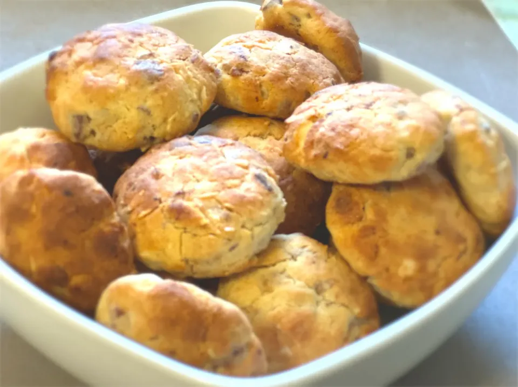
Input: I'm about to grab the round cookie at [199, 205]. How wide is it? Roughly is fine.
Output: 0.06 meters
